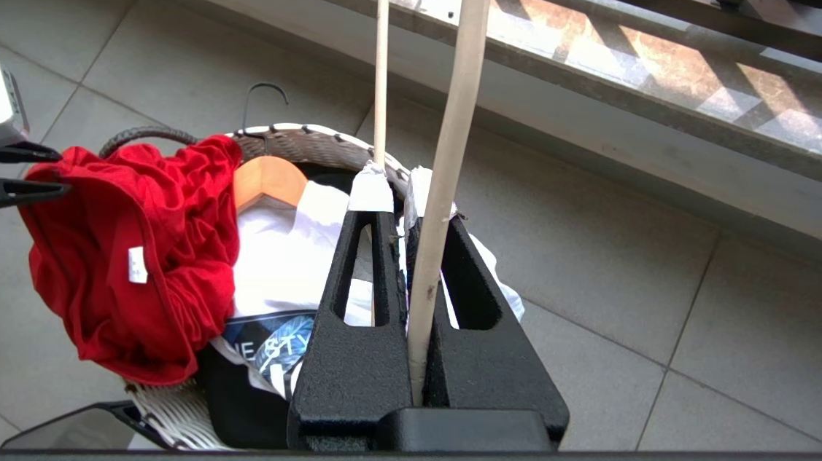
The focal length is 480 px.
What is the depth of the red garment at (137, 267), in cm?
43.2
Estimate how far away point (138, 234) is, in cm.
39.0
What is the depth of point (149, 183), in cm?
40.7
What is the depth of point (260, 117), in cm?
88.9
